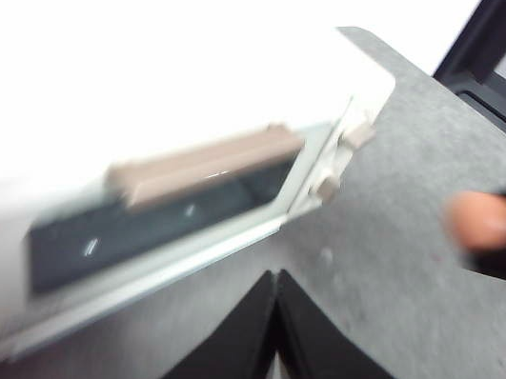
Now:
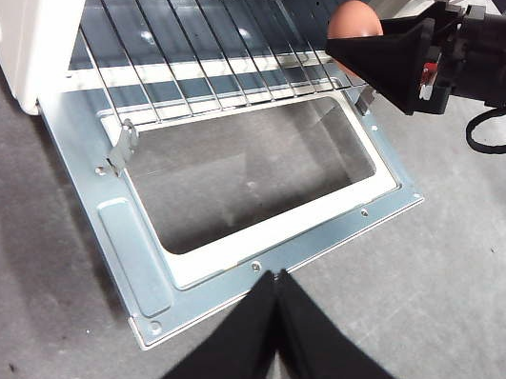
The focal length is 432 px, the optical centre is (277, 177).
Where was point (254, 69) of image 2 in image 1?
[197, 247]
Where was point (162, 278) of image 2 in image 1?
out of view
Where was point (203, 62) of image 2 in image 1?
[142, 258]
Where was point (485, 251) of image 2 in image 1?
[491, 364]
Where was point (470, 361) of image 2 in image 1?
out of view
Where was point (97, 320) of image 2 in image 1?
out of view
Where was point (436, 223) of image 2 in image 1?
[428, 346]
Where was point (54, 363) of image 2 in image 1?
out of view
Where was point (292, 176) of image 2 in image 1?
hidden
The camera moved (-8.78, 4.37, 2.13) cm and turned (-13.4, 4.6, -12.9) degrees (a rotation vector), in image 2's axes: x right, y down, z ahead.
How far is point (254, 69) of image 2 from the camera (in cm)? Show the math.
In image 1: (197, 247)
Lens distortion: small
Corrected for the turn = (197, 247) rotated by (13.4, -4.6, 12.9) degrees = (159, 123)
Parallax in x = 159 - 254 = -95 px
Pixels from centre = 159 - 277 = -118 px
Depth = (focal length * move right - pixels from centre * move ahead) / parallax = (432 * (-8.78) - (-118) * 2.13) / (-95) = (-3792.96 - (-251.34)) / (-95) = -3541.62 / (-95) = 37.3 cm
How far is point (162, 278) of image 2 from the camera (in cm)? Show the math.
In image 1: out of view, so can't triangulate
Estimated depth: about 25.3 cm
